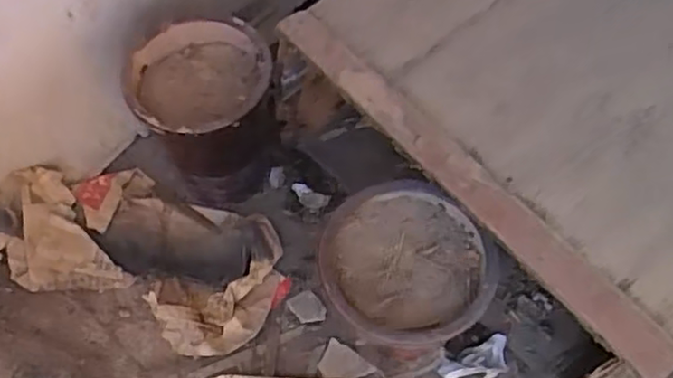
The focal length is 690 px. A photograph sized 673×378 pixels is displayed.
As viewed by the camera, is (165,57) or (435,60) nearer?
(435,60)

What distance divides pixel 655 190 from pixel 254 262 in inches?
26.47

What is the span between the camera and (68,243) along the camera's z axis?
1329mm

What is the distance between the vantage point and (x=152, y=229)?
4.466 feet

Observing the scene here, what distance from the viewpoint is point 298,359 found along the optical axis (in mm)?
1229

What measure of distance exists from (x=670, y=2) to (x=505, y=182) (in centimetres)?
45.5

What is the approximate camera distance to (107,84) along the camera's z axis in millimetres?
1338

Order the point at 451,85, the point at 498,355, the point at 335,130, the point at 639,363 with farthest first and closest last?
the point at 335,130 → the point at 498,355 → the point at 451,85 → the point at 639,363

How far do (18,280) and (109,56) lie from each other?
46.0 centimetres

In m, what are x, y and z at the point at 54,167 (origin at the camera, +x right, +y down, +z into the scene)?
(-0.545, -0.041, 1.330)

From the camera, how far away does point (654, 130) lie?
3.238 feet

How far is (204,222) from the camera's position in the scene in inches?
53.66

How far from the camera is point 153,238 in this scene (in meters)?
1.348

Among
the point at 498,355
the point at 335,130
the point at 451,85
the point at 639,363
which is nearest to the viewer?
the point at 639,363

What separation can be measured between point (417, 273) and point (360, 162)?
1.605ft

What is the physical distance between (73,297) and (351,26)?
2.385 ft

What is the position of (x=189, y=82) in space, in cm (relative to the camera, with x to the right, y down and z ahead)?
(-26.0, -18.7, 122.9)

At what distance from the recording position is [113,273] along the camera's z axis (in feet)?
4.304

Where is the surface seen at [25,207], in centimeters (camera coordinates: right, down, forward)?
(-58.6, 3.5, 129.3)

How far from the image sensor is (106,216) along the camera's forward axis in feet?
4.491

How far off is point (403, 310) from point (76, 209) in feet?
2.396

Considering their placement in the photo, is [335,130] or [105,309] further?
[335,130]

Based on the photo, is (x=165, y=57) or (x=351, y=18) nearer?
(x=351, y=18)
